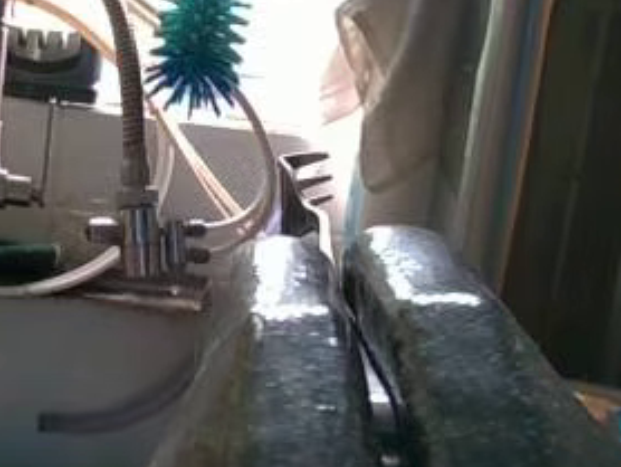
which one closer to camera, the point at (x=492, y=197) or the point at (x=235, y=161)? the point at (x=492, y=197)
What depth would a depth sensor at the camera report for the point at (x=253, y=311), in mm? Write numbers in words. seventy-two millimetres
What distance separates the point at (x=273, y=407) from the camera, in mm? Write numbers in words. sixty-two millimetres
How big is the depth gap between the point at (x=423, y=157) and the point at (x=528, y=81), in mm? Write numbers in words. eighty-six millimetres
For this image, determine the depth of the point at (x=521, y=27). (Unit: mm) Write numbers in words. four hundred ninety millimetres
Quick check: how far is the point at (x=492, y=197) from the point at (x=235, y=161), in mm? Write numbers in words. two hundred twenty-five millimetres
